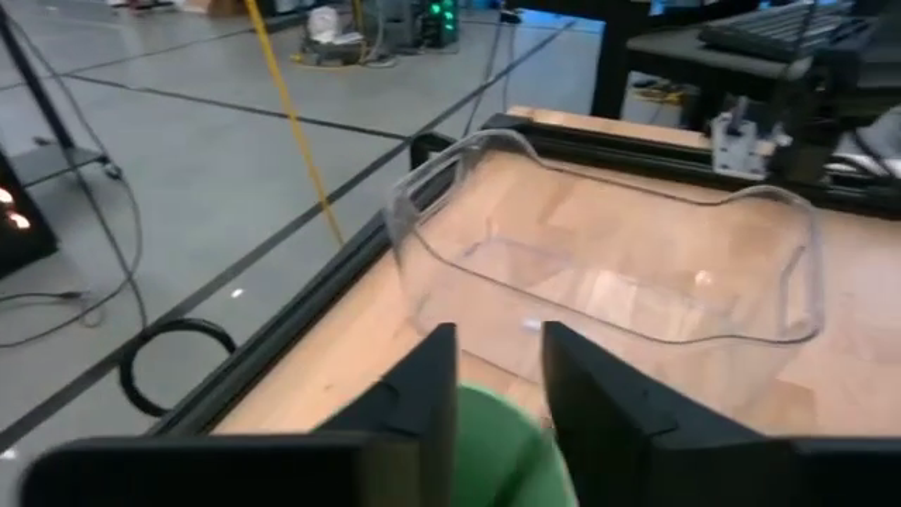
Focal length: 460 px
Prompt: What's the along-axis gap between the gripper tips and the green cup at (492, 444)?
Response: I'd say 3 cm.

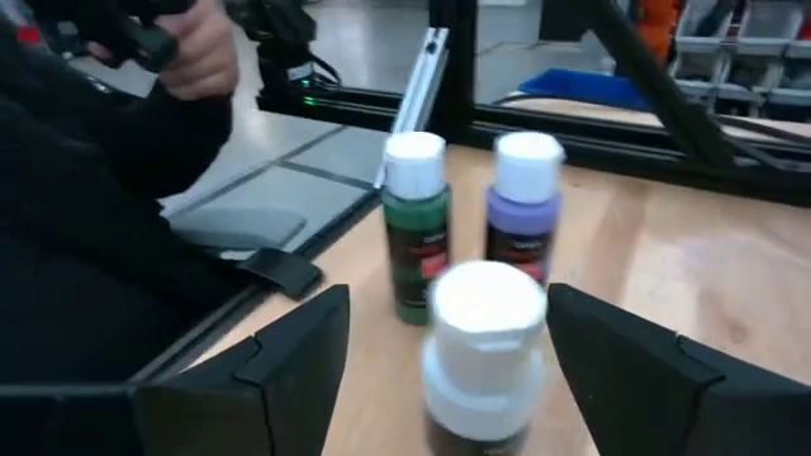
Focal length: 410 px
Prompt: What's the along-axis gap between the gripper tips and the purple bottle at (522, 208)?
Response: I'd say 7 cm.

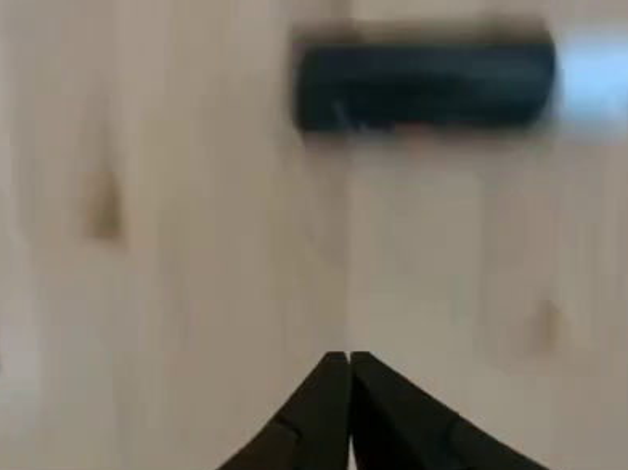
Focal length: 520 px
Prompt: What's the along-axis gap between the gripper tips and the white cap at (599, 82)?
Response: I'd say 8 cm.

